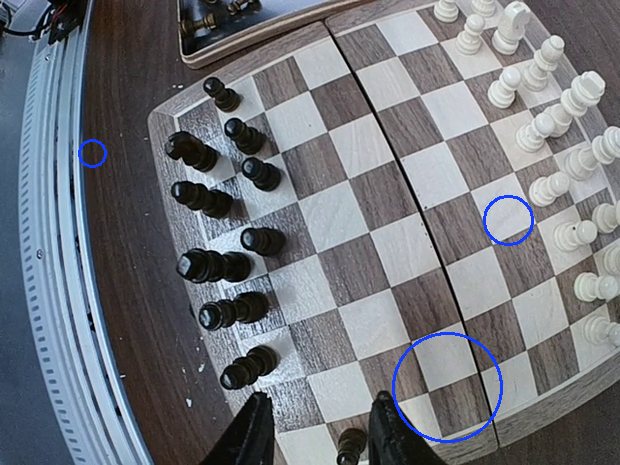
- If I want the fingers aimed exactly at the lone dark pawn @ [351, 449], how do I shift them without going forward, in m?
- 0.017 m right / 0.071 m down
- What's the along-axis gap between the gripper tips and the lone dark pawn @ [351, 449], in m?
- 0.022 m
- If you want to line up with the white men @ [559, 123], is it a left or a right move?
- right
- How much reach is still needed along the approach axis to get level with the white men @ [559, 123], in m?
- 0.088 m
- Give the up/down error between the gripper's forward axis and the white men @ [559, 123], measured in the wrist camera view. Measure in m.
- 0.084 m up
